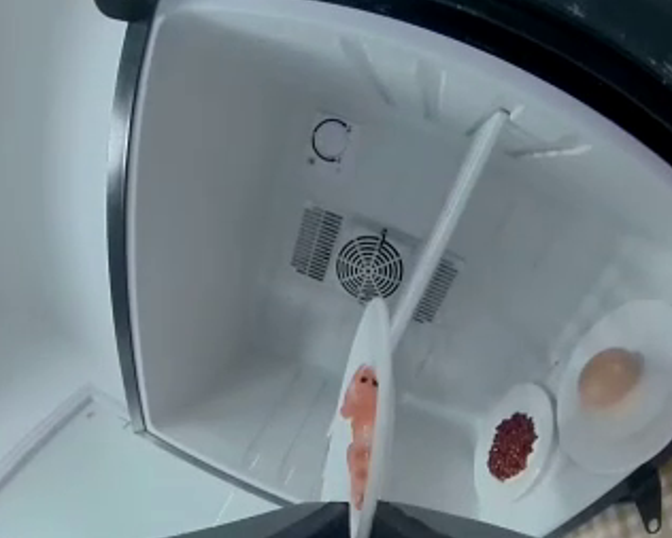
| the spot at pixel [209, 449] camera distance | 0.294 m |
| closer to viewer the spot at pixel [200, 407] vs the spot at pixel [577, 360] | the spot at pixel [577, 360] |
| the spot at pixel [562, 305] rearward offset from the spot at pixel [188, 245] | 0.064 m |
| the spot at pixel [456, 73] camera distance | 0.154 m |
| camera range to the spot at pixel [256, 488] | 0.272 m |
